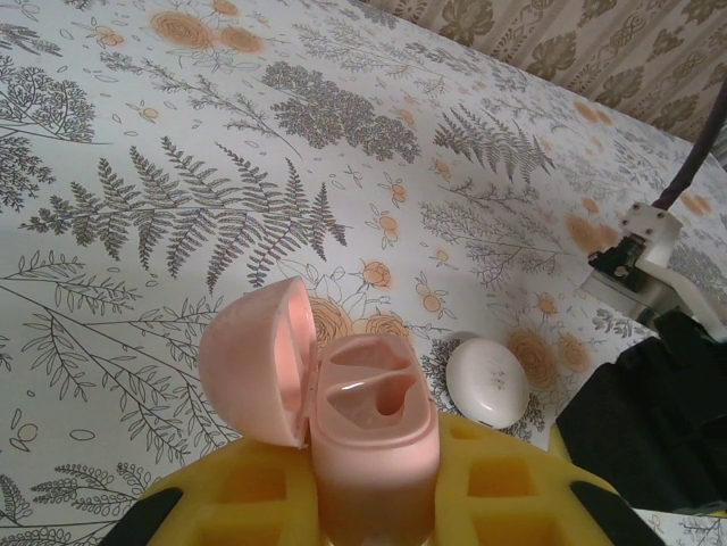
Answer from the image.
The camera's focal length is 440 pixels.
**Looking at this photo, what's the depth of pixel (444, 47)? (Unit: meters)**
0.490 metres

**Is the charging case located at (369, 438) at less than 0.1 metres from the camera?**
yes

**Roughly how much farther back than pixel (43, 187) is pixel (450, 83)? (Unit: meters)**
0.243 metres

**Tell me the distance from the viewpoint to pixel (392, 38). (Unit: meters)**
0.446 metres

